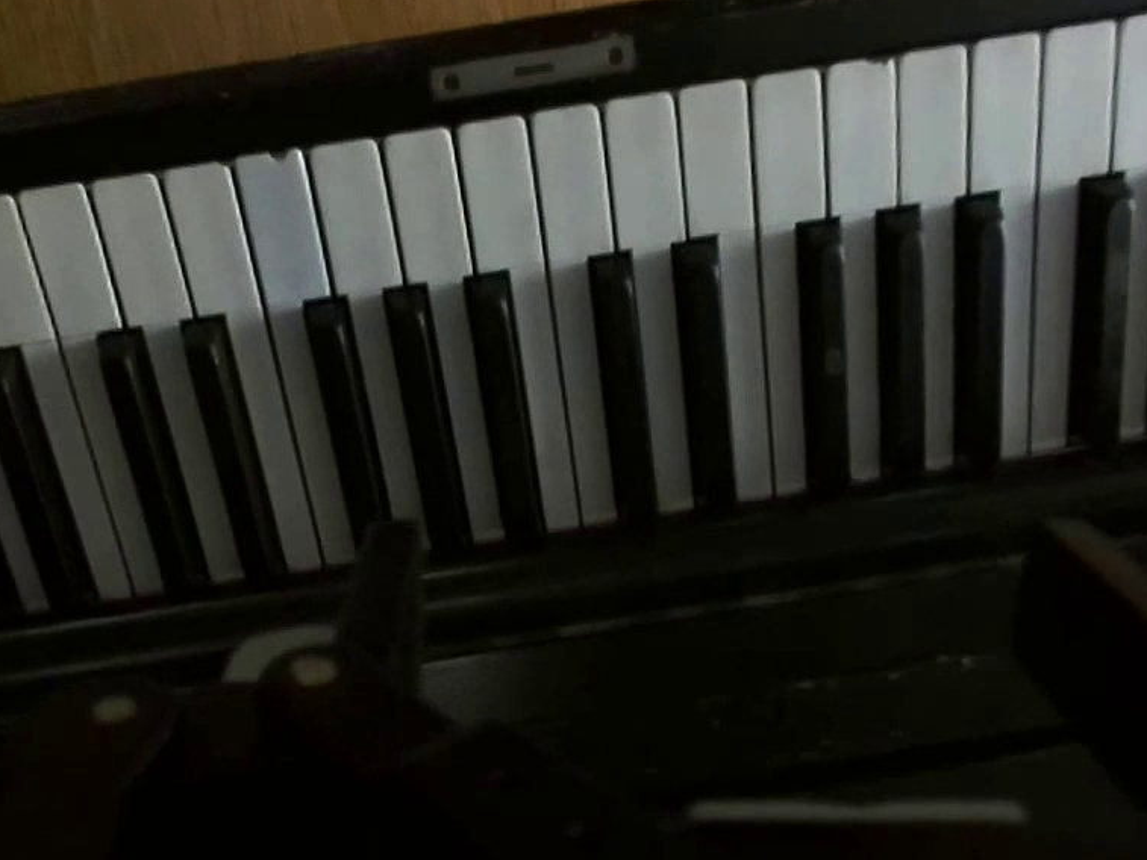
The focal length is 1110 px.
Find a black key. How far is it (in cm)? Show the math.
Position in the image: (490, 286)
Edge pixels: (484, 273), (526, 541)
Span in pixels = sqrt((526 - 484)^2 + (541 - 273)^2) = 271 px
Actual span ≈ 9.8 cm
Distance = focal length * actual span / span in pixels = 1110 * 9.8 / 271 = 40.1 cm
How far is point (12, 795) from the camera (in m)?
0.096
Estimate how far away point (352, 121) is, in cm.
36.2
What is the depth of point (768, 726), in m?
0.326
